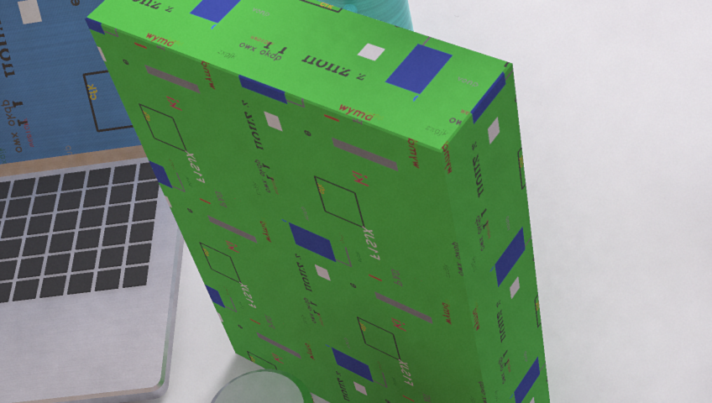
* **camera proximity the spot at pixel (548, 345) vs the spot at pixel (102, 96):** spot at pixel (548, 345)
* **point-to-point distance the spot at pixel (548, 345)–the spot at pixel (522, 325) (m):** 0.130
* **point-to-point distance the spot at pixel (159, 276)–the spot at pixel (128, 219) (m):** 0.059
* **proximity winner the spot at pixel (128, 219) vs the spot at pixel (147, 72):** spot at pixel (147, 72)
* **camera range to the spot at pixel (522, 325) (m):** 0.595
